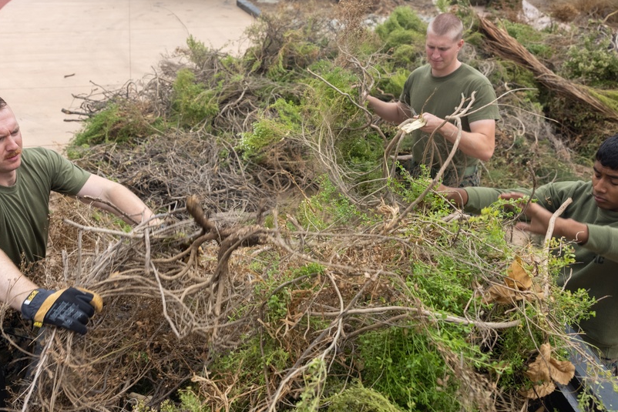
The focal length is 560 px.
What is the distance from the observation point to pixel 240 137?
5.57m

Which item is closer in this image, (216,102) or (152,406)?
(152,406)

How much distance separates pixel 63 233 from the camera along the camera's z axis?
303 centimetres

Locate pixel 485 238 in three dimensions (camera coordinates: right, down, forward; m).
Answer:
(0.66, 0.12, 2.10)

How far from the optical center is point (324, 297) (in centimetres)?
196

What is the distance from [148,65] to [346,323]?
8.64m

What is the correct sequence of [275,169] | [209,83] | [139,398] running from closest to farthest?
[139,398], [275,169], [209,83]

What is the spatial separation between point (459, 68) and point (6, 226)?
3016 mm

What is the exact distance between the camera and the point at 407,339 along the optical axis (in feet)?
5.96

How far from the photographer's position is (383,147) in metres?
4.32

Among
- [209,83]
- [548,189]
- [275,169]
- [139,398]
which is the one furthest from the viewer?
[209,83]

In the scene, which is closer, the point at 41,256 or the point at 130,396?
the point at 130,396

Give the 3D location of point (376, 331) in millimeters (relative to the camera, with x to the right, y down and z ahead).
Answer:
(223, 416, 1873)

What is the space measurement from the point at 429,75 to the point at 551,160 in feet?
8.42

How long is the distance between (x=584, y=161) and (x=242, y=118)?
3761 mm

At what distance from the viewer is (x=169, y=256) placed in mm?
2076

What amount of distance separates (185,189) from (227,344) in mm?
3086

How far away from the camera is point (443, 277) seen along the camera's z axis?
1965 millimetres

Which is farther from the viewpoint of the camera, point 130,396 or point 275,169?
point 275,169

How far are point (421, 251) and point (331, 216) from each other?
62 cm

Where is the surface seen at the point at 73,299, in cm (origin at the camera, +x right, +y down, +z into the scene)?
(-79, 31, 190)

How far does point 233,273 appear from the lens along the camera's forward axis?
2.14 meters

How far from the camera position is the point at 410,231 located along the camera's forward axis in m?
2.07
